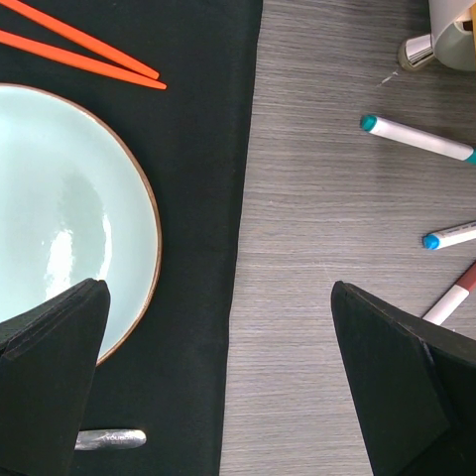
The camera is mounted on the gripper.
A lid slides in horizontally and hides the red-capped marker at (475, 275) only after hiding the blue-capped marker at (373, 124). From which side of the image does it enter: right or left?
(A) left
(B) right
(A)
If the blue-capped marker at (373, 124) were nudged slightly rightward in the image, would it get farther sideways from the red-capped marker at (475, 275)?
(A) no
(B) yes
(A)
